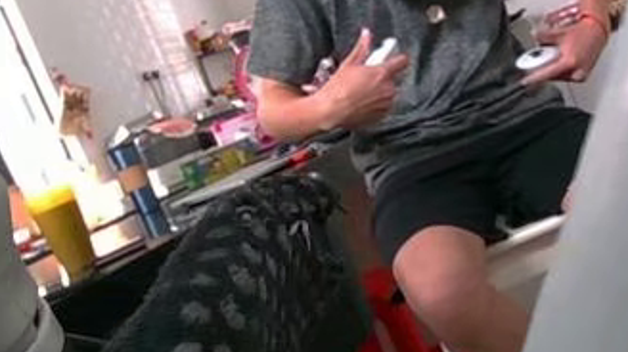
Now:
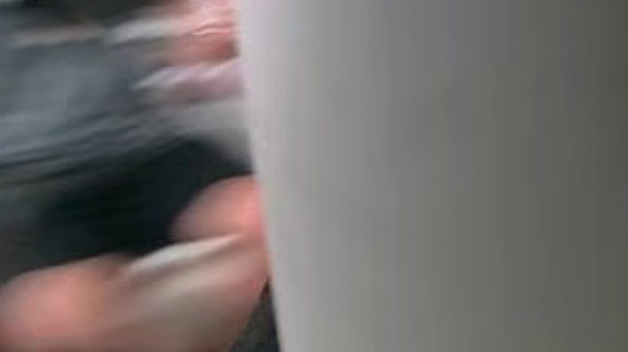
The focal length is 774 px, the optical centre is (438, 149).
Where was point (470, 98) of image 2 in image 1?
out of view
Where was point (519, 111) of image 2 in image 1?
out of view
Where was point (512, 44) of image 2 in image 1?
out of view
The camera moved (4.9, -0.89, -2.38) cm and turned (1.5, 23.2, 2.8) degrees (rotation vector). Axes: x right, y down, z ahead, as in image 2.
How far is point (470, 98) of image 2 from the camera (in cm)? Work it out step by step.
Match in image 1: out of view, so can't triangulate
Depth by eye: about 4.5 cm
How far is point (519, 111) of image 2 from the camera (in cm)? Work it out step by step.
Match in image 1: out of view, so can't triangulate
Depth by eye: about 4.5 cm
